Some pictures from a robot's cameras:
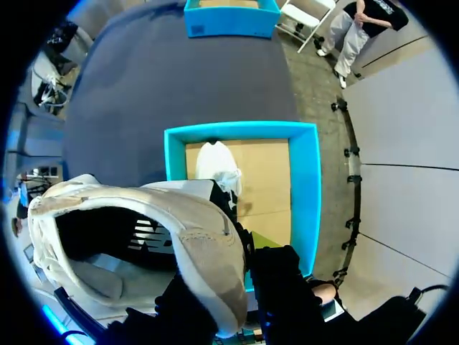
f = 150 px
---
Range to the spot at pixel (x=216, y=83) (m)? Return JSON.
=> {"answer_m": 0.377}
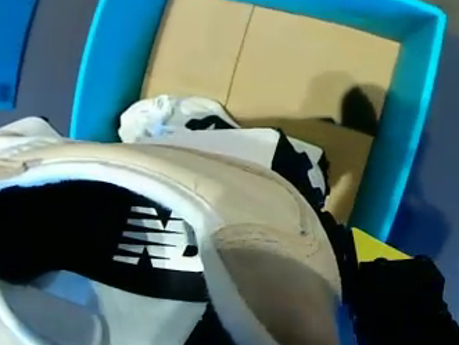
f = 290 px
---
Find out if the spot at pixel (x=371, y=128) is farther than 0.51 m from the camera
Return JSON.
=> {"answer": false}
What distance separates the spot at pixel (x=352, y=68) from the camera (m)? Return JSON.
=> {"answer_m": 0.339}
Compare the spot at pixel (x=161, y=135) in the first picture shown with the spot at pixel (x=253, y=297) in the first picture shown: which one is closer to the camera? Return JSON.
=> {"answer": "spot at pixel (x=161, y=135) in the first picture shown"}
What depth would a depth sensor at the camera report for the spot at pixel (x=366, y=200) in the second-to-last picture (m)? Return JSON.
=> {"answer_m": 1.192}
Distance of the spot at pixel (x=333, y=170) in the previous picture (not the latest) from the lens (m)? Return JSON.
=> {"answer_m": 1.297}
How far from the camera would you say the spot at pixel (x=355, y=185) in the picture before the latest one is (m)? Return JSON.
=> {"answer_m": 1.367}
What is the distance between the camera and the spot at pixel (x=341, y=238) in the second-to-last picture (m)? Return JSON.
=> {"answer_m": 1.404}
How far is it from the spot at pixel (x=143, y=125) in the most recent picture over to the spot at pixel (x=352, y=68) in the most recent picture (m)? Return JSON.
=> {"answer_m": 0.288}
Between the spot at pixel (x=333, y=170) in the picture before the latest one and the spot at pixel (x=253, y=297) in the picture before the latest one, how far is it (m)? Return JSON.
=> {"answer_m": 1.336}
